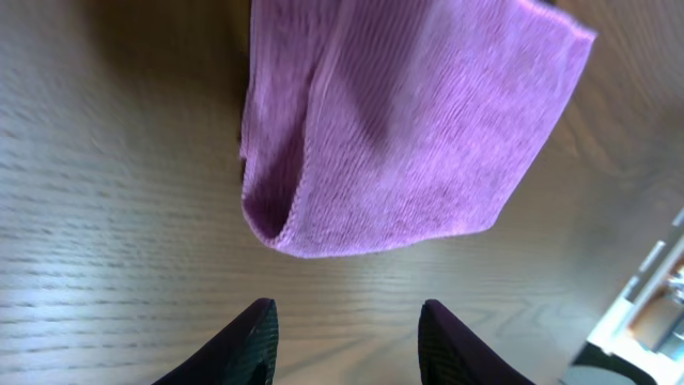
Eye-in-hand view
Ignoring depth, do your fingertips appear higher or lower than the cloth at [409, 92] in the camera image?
Lower.
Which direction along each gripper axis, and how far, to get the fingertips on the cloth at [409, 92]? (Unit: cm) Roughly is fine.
Right by 2 cm, then up by 5 cm, then forward by 5 cm.
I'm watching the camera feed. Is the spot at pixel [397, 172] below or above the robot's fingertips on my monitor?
Above.
